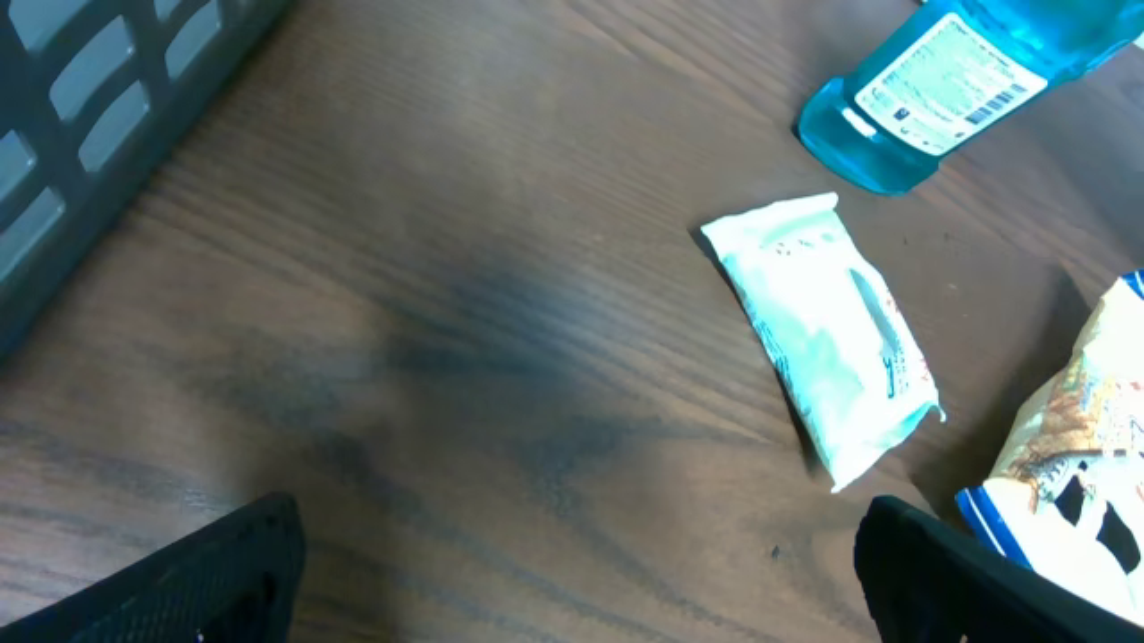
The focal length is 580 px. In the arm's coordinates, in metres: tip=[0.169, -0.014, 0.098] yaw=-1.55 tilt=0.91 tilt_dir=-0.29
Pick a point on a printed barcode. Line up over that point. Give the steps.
Printed barcode: at (1003, 99)
Where the gripper would land: (451, 545)
Gap right in the picture ≈ 0.218 m
Gap up in the picture ≈ 0.193 m
Picture right, in the arm's axes = (cos(yaw), sin(yaw)) = (cos(-1.55), sin(-1.55)) = (0.021, -1.000)
Picture up, in the arm's axes = (-sin(yaw), cos(yaw)) = (1.000, 0.021)
Move = gap right · picture right + gap up · picture up = 0.218 · (0.021, -1.000) + 0.193 · (1.000, 0.021) = (0.198, -0.214) m
Target = tip + move = (0.169, -0.014) + (0.198, -0.214) = (0.367, -0.228) m
Length of the move = √(0.198² + (-0.214)²) = 0.292 m
Lined up already (within 0.02 m)? 0.292 ≥ 0.02, so no
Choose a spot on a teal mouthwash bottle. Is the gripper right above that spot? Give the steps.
Teal mouthwash bottle: at (978, 54)
Where the gripper would land: (451, 545)
Gap right in the picture ≈ 0.194 m
Gap up in the picture ≈ 0.202 m
Picture right, in the arm's axes = (cos(yaw), sin(yaw)) = (cos(-1.55), sin(-1.55)) = (0.021, -1.000)
Picture up, in the arm's axes = (-sin(yaw), cos(yaw)) = (1.000, 0.021)
Move = gap right · picture right + gap up · picture up = 0.194 · (0.021, -1.000) + 0.202 · (1.000, 0.021) = (0.206, -0.190) m
Target = tip + move = (0.169, -0.014) + (0.206, -0.190) = (0.375, -0.204) m
Length of the move = √(0.206² + (-0.190)²) = 0.280 m
Lined up (within 0.02 m)? 0.280 ≥ 0.02, so no
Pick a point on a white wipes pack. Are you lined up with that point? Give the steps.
White wipes pack: at (815, 297)
Where the gripper would land: (451, 545)
Gap right in the picture ≈ 0.136 m
Gap up in the picture ≈ 0.099 m
Picture right, in the arm's axes = (cos(yaw), sin(yaw)) = (cos(-1.55), sin(-1.55)) = (0.021, -1.000)
Picture up, in the arm's axes = (-sin(yaw), cos(yaw)) = (1.000, 0.021)
Move = gap right · picture right + gap up · picture up = 0.136 · (0.021, -1.000) + 0.099 · (1.000, 0.021) = (0.102, -0.134) m
Target = tip + move = (0.169, -0.014) + (0.102, -0.134) = (0.271, -0.148) m
Length of the move = √(0.102² + (-0.134)²) = 0.168 m
Lined up (within 0.02 m)? 0.168 ≥ 0.02, so no
